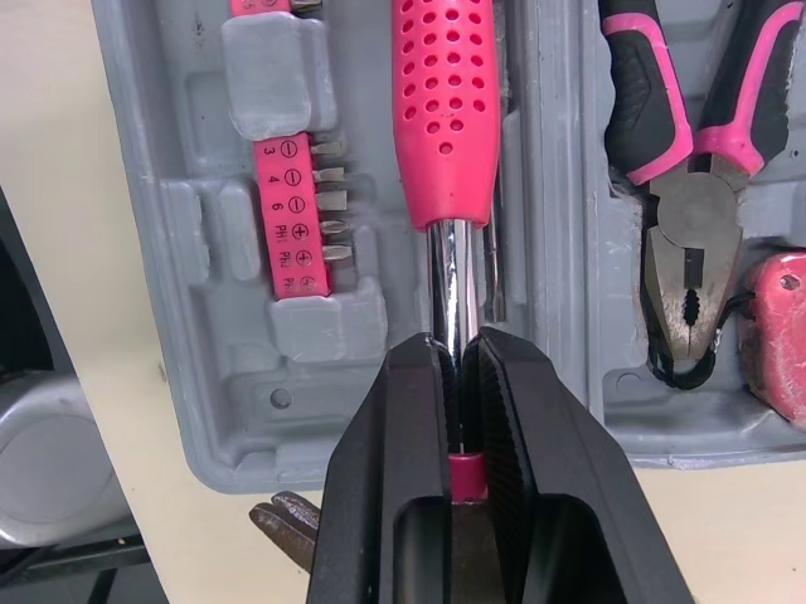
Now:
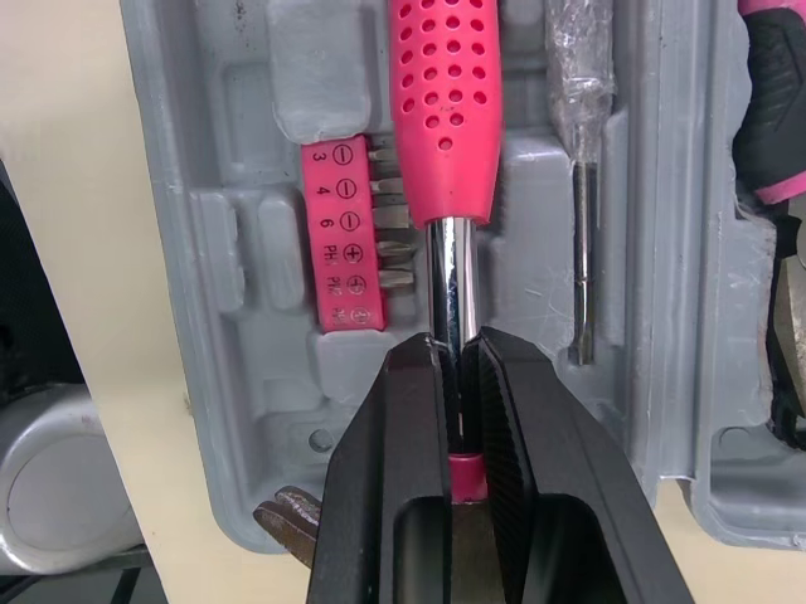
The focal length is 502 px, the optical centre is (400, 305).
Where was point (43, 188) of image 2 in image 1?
[27, 181]
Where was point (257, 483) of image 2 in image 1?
[225, 436]
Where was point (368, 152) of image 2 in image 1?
[310, 147]
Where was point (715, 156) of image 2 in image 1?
[588, 147]
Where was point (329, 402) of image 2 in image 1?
[286, 362]
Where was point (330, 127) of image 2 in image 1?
[277, 126]
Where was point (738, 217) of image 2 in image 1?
[612, 195]
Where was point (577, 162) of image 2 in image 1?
hidden
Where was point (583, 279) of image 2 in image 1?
[493, 250]
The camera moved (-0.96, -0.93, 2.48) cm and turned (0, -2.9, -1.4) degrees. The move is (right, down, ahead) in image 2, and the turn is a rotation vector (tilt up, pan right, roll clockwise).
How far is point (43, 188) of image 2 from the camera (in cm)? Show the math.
In image 1: (27, 181)
Lens distortion: small
Without the rotation = (27, 181) rotated by (0, 2.9, 1.4) degrees = (68, 177)
Parallax in x = 68 − 43 = 25 px
Pixels from centre = 68 − 400 = -332 px
Depth = (focal length × move right − pixels from centre × move ahead) / parallax = (502 × (-0.96) − (-332) × 2.48) / 25 = (-481.92 − (-823.36)) / 25 = 341.44 / 25 = 13.7 cm
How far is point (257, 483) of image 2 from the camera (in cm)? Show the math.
In image 1: (225, 436)
Lens distortion: small
Without the rotation = (225, 436) rotated by (0, 2.9, 1.4) degrees = (250, 430)
Parallax in y = 430 − 483 = -53 px
Pixels from centre = 430 − 305 = 125 px
Depth = (focal length × move down − pixels from centre × move ahead) / parallax = (502 × (-0.93) − 125 × 2.48) / (-53) = (-466.86 − 310) / (-53) = -776.86 / (-53) = 14.7 cm
